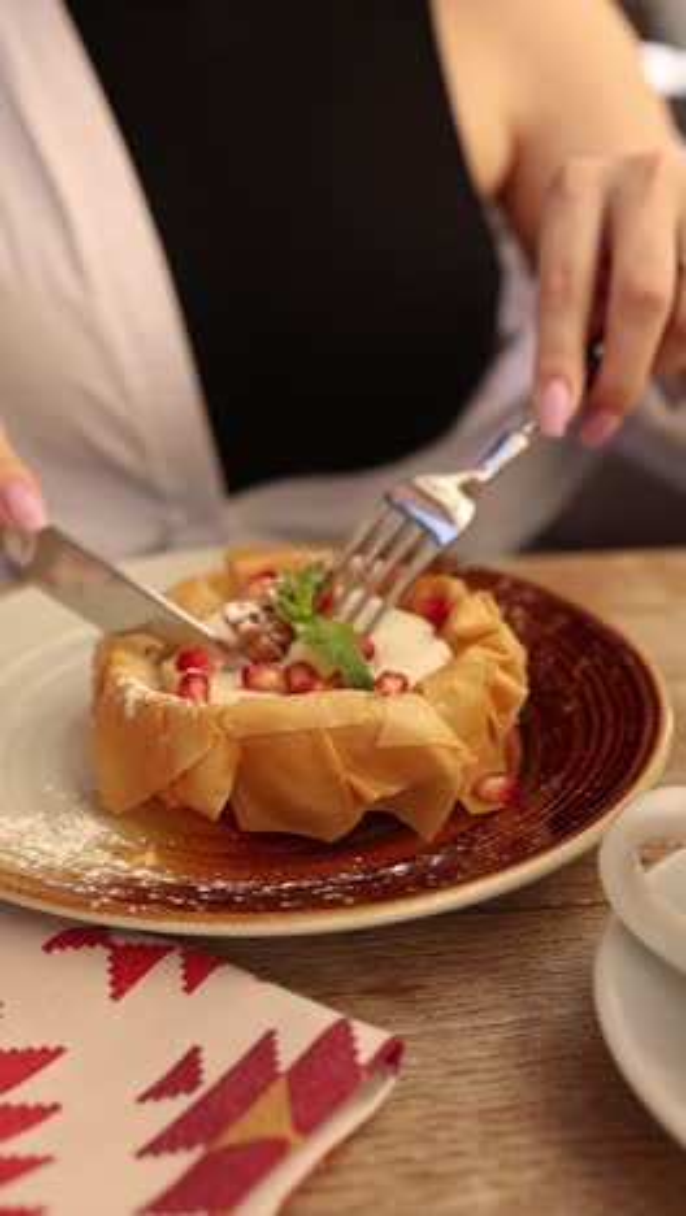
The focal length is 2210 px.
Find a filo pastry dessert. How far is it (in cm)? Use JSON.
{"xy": [313, 702], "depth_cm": 59.0}
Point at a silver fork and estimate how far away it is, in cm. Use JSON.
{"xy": [414, 531], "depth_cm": 68.4}
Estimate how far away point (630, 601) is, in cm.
75.8
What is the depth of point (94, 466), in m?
0.914
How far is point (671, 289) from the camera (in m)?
0.726
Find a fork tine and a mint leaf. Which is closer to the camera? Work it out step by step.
Fork tine: pixel (367, 554), depth: about 68.1 cm
Mint leaf: pixel (336, 648), depth: about 60.9 cm
Depths: 60.9 < 68.1
Closer: mint leaf
